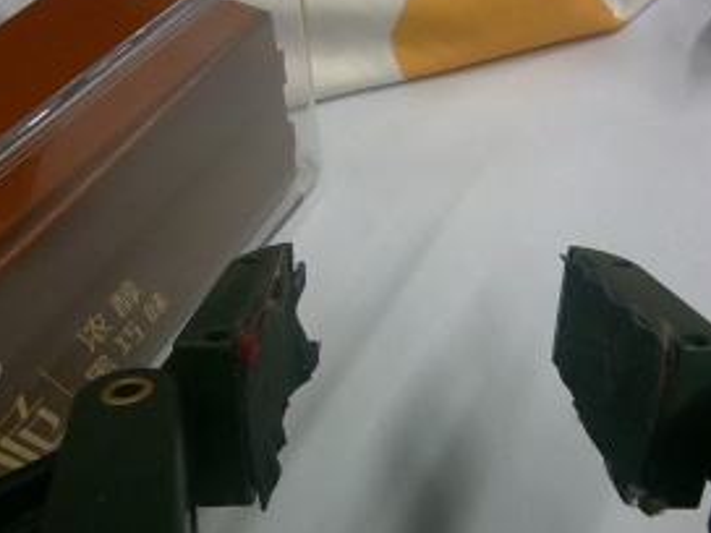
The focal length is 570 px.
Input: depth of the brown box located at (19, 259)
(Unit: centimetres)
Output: 9.2 cm from the camera.
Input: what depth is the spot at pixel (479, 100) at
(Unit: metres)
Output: It's roughly 0.195 m from the lens.
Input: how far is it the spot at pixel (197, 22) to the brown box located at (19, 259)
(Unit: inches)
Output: Around 2.3 in.
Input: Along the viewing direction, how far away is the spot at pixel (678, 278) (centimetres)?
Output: Maybe 15.7 cm.
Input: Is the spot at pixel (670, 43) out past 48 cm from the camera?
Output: no
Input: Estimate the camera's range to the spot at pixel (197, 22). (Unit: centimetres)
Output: I'd estimate 11.7 cm.
